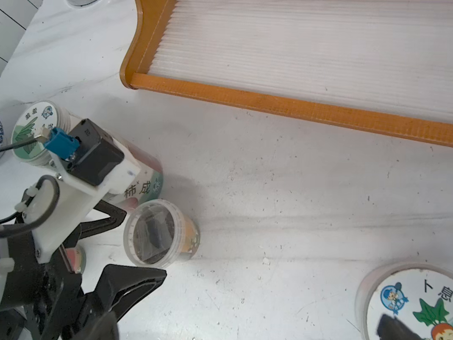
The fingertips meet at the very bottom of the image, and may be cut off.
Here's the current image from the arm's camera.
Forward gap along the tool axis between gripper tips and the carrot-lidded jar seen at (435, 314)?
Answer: 7.0 centimeters
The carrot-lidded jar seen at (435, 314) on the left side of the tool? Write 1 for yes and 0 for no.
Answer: 0
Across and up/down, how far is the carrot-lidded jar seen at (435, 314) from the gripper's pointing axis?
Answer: right by 12.7 centimeters; down by 7.7 centimeters
